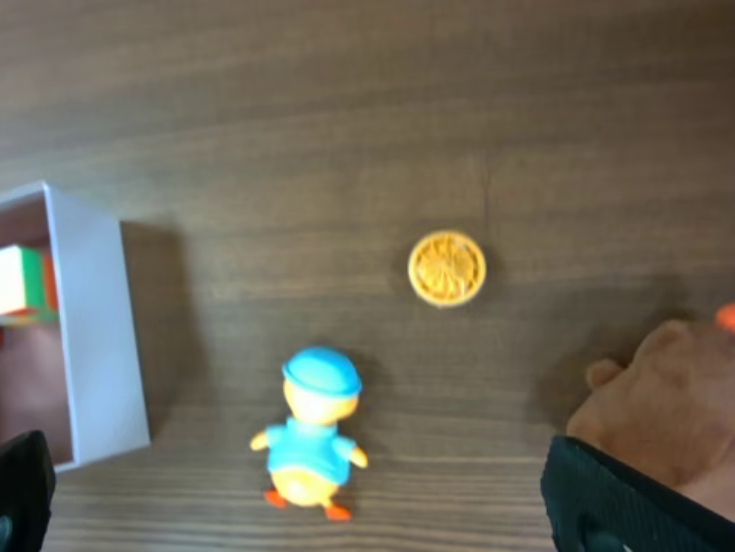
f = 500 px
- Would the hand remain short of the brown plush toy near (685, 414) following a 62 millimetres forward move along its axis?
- yes
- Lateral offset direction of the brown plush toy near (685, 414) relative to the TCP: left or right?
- right
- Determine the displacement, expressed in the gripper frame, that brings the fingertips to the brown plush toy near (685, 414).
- 199 millimetres right, 101 millimetres down, 132 millimetres forward
